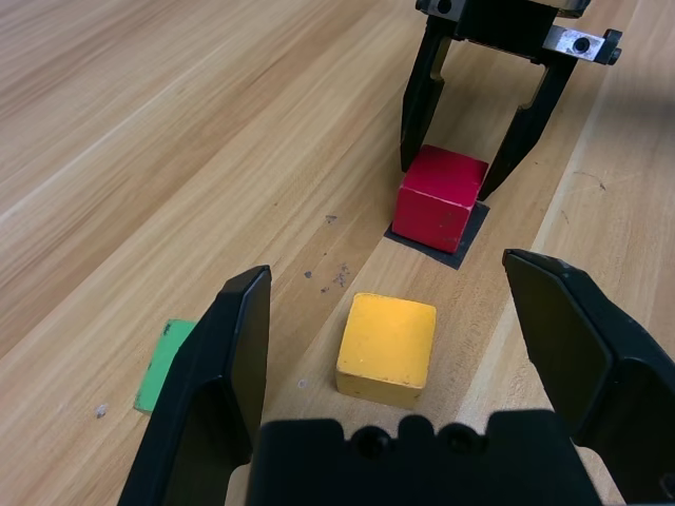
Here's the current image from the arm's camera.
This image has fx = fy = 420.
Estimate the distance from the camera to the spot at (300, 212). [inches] 11
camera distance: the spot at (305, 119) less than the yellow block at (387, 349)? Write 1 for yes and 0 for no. 0
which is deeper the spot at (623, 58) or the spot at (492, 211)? spot at (623, 58)
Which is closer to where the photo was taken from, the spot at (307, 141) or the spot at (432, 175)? spot at (432, 175)
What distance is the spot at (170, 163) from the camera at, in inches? 12
